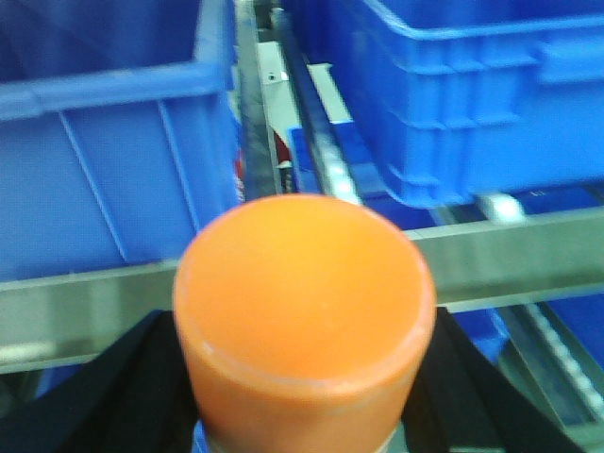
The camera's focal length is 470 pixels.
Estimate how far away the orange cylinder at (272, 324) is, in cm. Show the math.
True span ≈ 4.4 cm
Opposite edges: (176, 324), (432, 324)
Span in the image = 432 − 176 = 256 px
Depth = focal length × true span / span in the image = 470 × 4.4 / 256 = 8.1 cm
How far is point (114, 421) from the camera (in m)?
0.078
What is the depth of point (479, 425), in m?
0.072
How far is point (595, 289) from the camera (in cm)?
43.0
